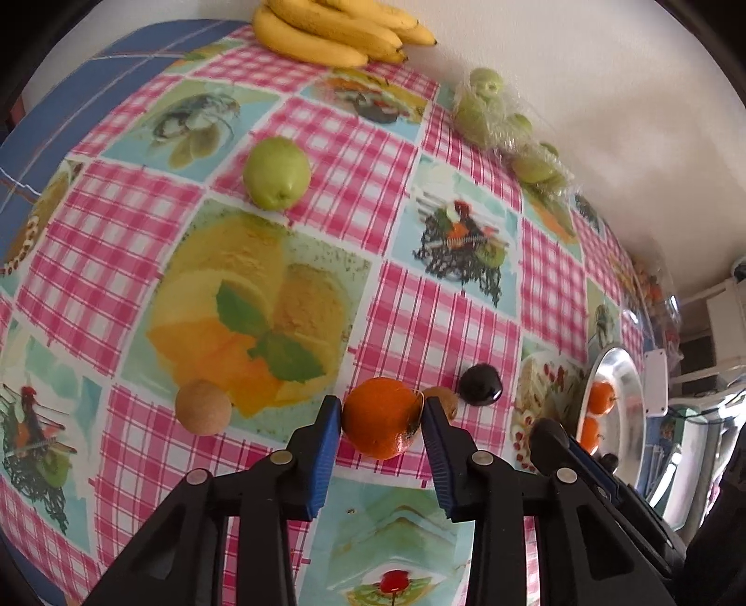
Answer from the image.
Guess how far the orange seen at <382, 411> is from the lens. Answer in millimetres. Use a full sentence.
The orange seen at <382, 411> is at a depth of 115 mm.
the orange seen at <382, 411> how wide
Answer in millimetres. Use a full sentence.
From the image, the width of the orange seen at <382, 411> is estimated at 34 mm.
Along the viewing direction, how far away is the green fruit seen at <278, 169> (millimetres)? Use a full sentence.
The estimated depth of the green fruit seen at <278, 169> from the camera is 128 mm.
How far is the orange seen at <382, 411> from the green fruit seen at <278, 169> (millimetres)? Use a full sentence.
The vector from the orange seen at <382, 411> to the green fruit seen at <278, 169> has a length of 130 mm.
